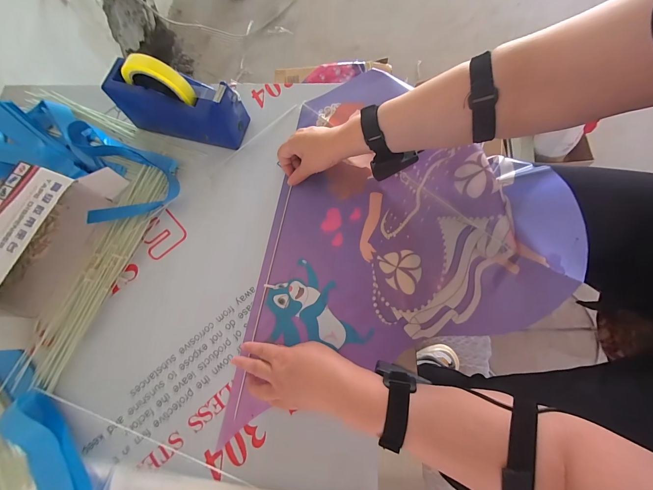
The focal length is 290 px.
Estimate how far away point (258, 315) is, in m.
0.443
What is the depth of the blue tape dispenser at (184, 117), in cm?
47.8
